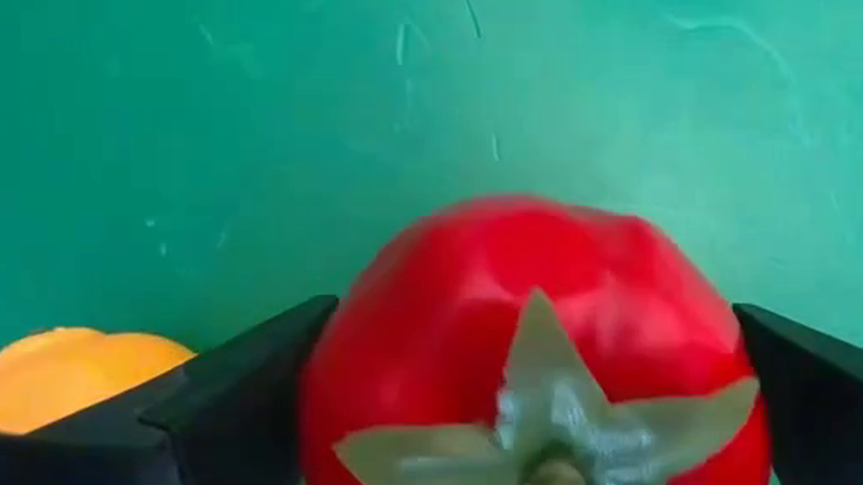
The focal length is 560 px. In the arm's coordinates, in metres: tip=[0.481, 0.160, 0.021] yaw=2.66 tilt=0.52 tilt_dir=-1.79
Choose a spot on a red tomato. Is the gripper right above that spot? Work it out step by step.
Red tomato: pixel (536, 367)
Where the gripper would land: (540, 322)
Gap right in the image ≈ 0.002 m
Gap up in the image ≈ -0.004 m
Image right, in the arm's axes = (cos(yaw), sin(yaw)) = (cos(2.66), sin(2.66)) = (-0.886, 0.463)
Image up, in the arm's axes = (-sin(yaw), cos(yaw)) = (-0.463, -0.886)
Move = gap right × image right + gap up × image up = 0.002 × (-0.886, 0.463) + (-0.004) × (-0.463, -0.886) = (0.000, 0.004) m
Goal = tip + move = (0.481, 0.160) + (0.000, 0.004) = (0.481, 0.164) m
Length of the move = √(0.000² + 0.004²) = 0.004 m
Lined up (within 0.02 m)? 0.004 < 0.02, so yes
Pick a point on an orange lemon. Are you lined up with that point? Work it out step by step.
Orange lemon: pixel (59, 376)
Where the gripper would land: (540, 322)
Gap right in the image ≈ -0.080 m
Gap up in the image ≈ -0.009 m
Image right, in the arm's axes = (cos(yaw), sin(yaw)) = (cos(2.66), sin(2.66)) = (-0.886, 0.463)
Image up, in the arm's axes = (-sin(yaw), cos(yaw)) = (-0.463, -0.886)
Move = gap right × image right + gap up × image up = -0.080 × (-0.886, 0.463) + (-0.009) × (-0.463, -0.886) = (0.075, -0.029) m
Goal = tip + move = (0.481, 0.160) + (0.075, -0.029) = (0.556, 0.131) m
Length of the move = √(0.075² + (-0.029)²) = 0.080 m
Lined up (within 0.02 m)? 0.080 ≥ 0.02, so no
